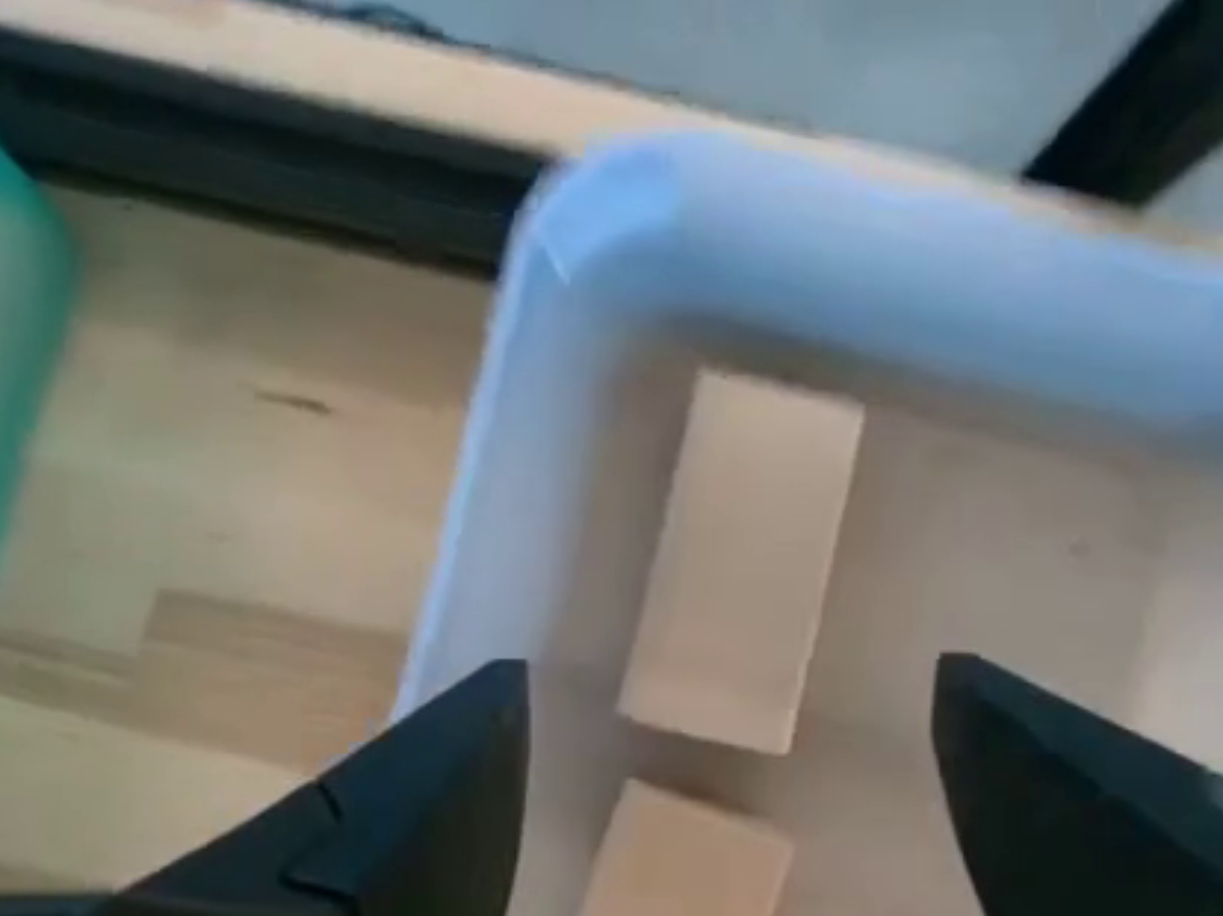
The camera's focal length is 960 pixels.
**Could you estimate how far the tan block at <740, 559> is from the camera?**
164 mm

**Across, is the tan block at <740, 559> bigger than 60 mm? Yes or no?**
no

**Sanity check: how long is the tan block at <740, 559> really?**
62 mm

